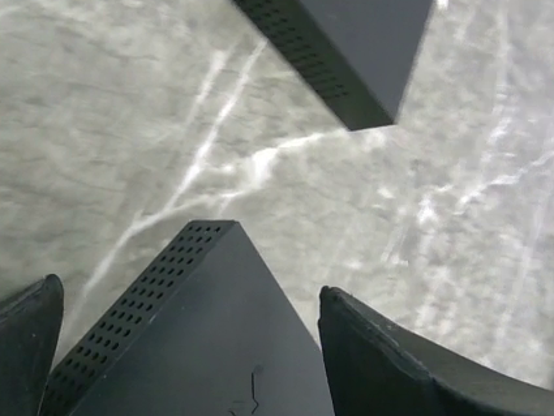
Turning the image 90 degrees clockwise, in which half would the switch land, top or bottom?
Answer: top
If the switch were pushed directly toward the centre of the photo, which way would it move in the image, right or left?
Answer: right
